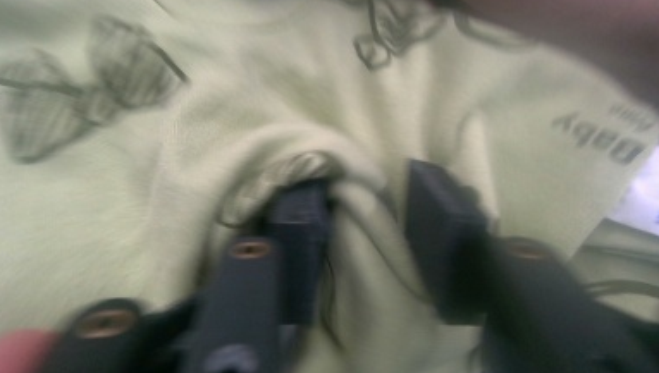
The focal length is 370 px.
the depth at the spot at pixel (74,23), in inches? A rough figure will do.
I'd estimate 6 in.
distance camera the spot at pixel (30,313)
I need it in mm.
91 mm.
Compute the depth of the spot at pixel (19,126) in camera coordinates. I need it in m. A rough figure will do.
The spot at pixel (19,126) sits about 0.13 m away.
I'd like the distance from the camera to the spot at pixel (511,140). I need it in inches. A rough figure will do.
It's 5 in away.
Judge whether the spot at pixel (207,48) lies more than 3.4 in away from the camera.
Yes.
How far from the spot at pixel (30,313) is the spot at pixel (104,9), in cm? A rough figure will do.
Somewhere around 13 cm.
